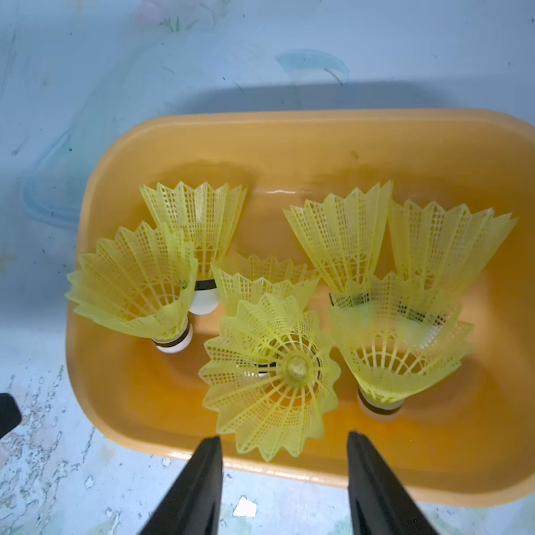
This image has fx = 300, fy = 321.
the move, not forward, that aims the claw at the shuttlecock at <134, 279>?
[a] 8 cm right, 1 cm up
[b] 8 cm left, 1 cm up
b
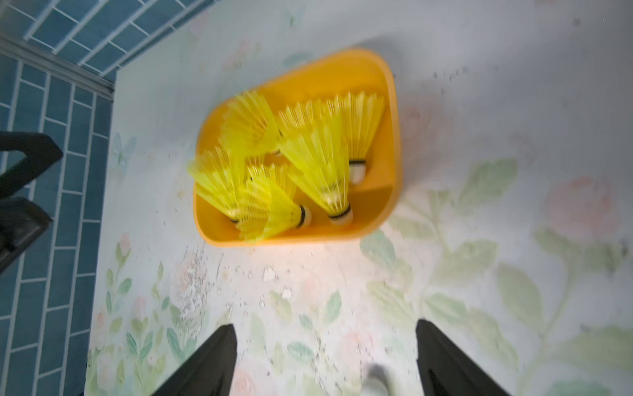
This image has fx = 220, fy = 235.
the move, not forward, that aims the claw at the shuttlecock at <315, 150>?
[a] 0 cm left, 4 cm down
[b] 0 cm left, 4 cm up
b
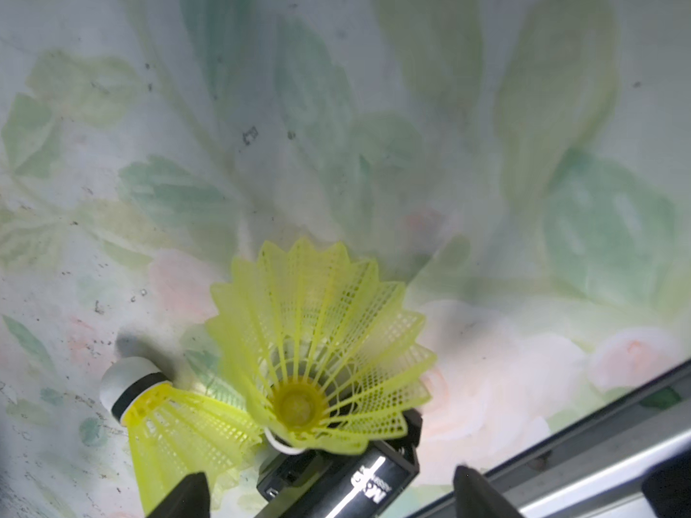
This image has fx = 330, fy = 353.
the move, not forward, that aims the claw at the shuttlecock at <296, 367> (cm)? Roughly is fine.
1 cm left, 1 cm up
